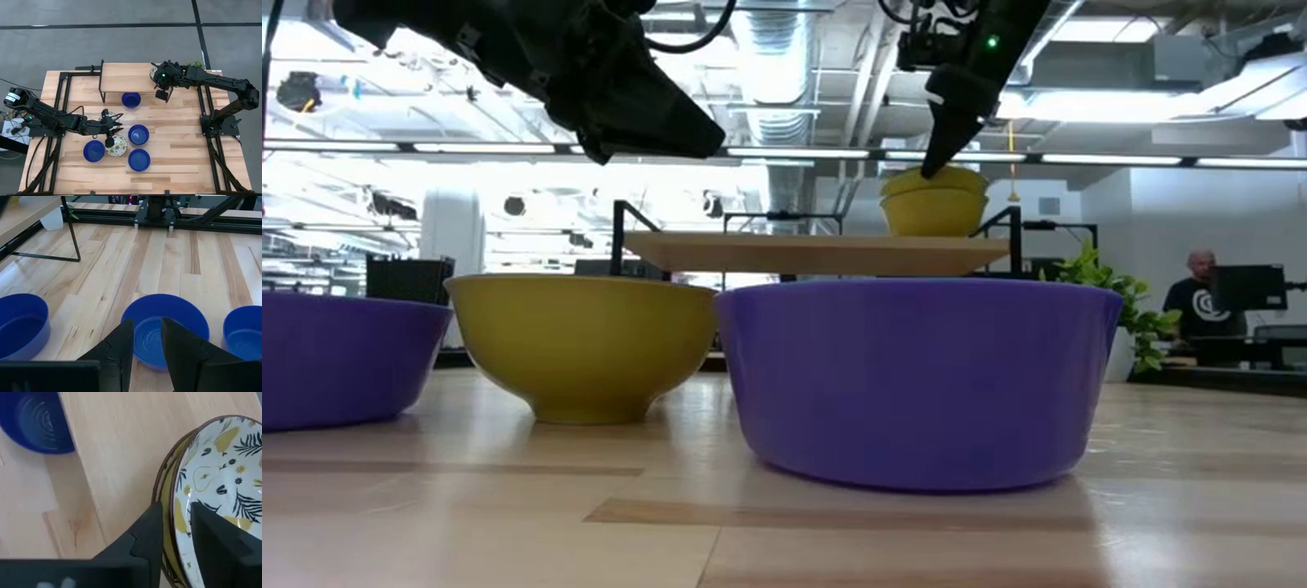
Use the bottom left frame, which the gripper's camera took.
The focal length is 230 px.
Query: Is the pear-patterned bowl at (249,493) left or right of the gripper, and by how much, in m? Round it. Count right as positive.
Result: 0.06
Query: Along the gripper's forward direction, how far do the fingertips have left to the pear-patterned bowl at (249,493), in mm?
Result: 51
